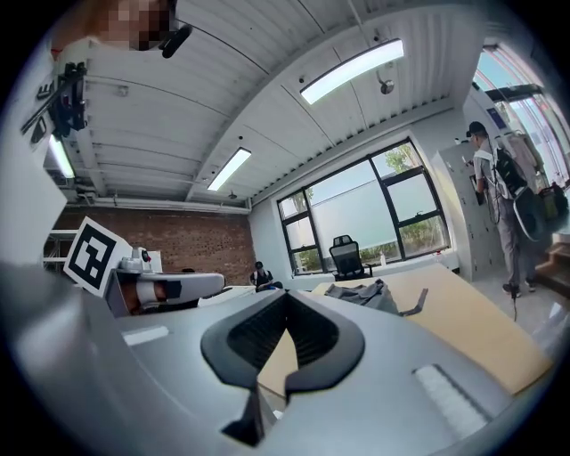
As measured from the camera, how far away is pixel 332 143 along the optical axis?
2.29 meters

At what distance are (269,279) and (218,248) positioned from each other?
5.022 ft

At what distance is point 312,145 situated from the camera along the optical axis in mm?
2272

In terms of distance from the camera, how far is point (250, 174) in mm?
2732

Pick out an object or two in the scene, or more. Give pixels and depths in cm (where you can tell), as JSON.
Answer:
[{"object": "garment", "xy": [361, 295], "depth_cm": 65.7}, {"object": "tabletop", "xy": [462, 321]}]

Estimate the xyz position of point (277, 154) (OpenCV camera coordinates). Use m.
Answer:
(-0.229, -1.314, 2.332)

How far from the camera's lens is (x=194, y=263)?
258.6 centimetres

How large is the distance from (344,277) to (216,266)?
284.6 cm

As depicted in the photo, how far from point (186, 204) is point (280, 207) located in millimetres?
2330

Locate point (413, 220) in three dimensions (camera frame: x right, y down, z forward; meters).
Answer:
(2.198, -0.075, 1.874)

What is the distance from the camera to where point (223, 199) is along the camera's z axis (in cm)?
345.8

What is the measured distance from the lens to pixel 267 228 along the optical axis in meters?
3.64

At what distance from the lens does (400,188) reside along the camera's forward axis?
6.581ft

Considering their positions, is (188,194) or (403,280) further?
(188,194)

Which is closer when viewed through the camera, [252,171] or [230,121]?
[230,121]

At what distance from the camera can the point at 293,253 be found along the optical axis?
3472mm

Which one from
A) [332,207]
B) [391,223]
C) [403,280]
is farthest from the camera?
[332,207]

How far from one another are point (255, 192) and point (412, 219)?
12.205 feet
